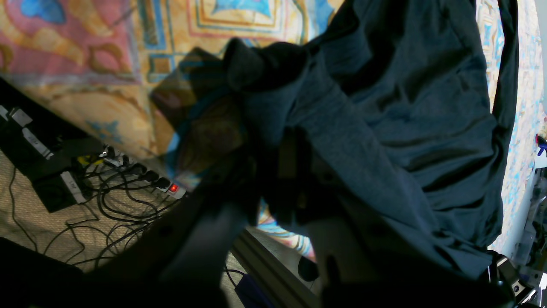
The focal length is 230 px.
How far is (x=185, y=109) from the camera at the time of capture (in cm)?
10.3

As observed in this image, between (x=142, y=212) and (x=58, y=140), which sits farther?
(x=142, y=212)

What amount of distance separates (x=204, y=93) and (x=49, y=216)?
0.854m

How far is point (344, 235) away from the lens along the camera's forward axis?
6.8 centimetres

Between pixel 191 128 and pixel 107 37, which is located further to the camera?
pixel 191 128

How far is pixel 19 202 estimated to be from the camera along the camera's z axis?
0.619m

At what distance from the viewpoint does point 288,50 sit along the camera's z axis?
0.119 metres

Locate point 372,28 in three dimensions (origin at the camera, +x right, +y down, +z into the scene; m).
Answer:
(0.066, -0.089, 0.160)

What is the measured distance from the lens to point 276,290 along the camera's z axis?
445mm

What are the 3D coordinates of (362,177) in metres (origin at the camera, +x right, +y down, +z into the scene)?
(0.054, 0.013, 0.148)

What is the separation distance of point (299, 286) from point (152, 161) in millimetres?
438

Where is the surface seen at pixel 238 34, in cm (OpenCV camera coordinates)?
(-1.9, -5.9, 11.1)

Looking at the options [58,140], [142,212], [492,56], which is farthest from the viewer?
[142,212]

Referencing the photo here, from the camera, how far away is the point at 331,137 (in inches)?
5.35

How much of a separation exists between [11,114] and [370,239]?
0.870 metres

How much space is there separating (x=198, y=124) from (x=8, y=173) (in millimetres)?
832

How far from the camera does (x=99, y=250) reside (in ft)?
2.390

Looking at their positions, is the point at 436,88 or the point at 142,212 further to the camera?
the point at 142,212

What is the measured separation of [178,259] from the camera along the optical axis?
58 millimetres

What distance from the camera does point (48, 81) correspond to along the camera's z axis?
0.250 ft

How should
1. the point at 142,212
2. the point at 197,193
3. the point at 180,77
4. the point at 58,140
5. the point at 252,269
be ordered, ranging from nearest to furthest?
the point at 197,193 → the point at 180,77 → the point at 252,269 → the point at 58,140 → the point at 142,212

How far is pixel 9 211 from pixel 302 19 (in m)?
0.913

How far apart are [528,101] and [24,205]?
132.4cm
